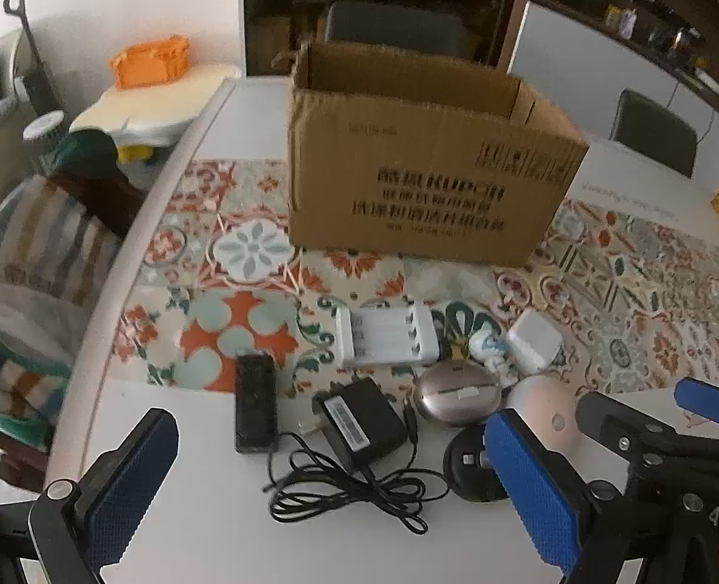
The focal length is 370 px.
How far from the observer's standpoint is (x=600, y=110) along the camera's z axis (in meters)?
1.02

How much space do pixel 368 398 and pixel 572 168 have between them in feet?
0.78

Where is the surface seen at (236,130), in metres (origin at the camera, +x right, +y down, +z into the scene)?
(-0.169, -0.228, 0.468)

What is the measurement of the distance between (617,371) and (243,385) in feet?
1.12

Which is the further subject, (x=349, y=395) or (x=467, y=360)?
(x=467, y=360)

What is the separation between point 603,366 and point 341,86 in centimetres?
37.8

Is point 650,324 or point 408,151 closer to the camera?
point 408,151

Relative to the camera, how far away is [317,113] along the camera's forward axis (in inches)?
8.97

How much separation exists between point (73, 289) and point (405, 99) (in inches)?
16.33

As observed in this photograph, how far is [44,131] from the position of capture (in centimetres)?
88.0

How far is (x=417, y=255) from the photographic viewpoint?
34.4cm

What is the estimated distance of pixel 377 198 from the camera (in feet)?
0.95

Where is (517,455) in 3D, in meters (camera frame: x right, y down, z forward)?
(0.044, 0.044, 0.088)

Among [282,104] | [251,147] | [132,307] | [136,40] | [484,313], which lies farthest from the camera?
[136,40]

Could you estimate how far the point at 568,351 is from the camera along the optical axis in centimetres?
30.9

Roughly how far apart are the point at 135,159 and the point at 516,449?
1407 millimetres

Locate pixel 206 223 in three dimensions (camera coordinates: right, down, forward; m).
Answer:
(-0.152, -0.070, 0.349)

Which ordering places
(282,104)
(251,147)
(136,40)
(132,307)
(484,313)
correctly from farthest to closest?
(136,40)
(282,104)
(251,147)
(484,313)
(132,307)

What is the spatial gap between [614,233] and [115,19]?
187.3cm

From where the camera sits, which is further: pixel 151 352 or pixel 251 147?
pixel 251 147

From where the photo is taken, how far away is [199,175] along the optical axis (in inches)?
15.64

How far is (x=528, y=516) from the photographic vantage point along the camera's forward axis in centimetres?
7.6

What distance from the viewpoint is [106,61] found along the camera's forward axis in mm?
1172
